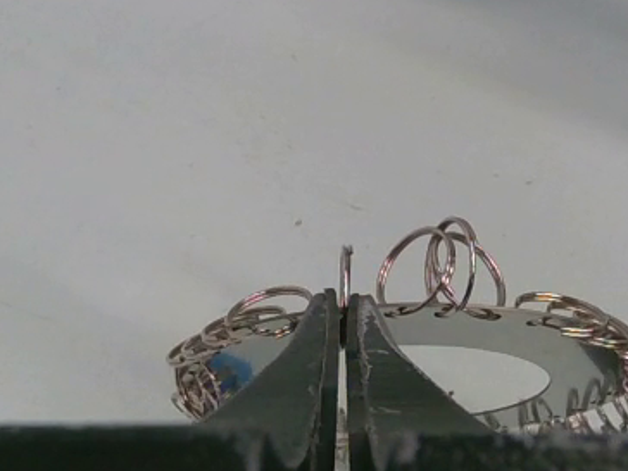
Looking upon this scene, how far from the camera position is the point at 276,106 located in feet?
1.538

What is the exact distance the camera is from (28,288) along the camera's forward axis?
429 mm

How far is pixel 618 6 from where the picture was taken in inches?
18.32

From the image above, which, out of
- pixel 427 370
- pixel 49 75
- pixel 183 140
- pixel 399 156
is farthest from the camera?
pixel 49 75

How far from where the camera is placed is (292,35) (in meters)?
0.496

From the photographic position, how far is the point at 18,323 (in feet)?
1.376

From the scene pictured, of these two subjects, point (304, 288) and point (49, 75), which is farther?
point (49, 75)

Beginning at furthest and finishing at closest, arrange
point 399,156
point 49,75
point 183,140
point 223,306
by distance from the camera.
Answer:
1. point 49,75
2. point 183,140
3. point 399,156
4. point 223,306

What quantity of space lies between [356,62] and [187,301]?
0.204m

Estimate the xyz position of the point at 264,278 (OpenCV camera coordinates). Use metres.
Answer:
(-0.029, 0.026, 0.410)

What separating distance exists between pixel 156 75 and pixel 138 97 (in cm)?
2.3

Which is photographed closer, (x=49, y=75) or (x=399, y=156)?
(x=399, y=156)

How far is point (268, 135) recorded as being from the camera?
459 millimetres

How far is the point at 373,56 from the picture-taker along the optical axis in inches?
18.76

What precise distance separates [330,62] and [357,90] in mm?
33

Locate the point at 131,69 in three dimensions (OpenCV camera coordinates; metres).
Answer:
(-0.134, -0.122, 0.502)

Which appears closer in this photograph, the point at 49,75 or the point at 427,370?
the point at 427,370

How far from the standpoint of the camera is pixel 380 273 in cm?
39.3

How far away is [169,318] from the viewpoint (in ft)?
1.336

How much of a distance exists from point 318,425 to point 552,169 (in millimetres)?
372

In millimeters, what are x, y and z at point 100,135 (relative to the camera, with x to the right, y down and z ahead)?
(-149, -70, 478)

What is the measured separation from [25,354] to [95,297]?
5.1 centimetres

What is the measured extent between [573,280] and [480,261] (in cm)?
5.4
